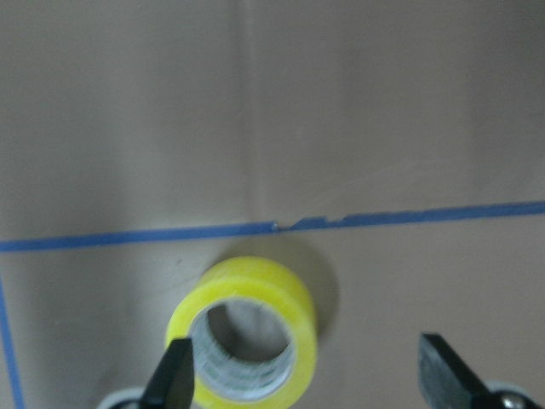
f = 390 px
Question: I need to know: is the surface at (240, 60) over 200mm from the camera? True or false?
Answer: True.

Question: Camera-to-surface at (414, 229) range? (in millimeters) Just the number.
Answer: 304

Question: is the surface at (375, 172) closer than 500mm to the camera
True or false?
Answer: True.

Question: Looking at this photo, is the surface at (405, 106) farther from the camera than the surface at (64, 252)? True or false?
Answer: False.

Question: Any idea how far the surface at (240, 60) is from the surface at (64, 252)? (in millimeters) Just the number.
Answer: 218

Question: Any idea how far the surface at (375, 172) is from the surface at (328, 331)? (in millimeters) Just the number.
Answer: 136

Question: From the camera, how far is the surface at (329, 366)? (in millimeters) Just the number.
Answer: 330

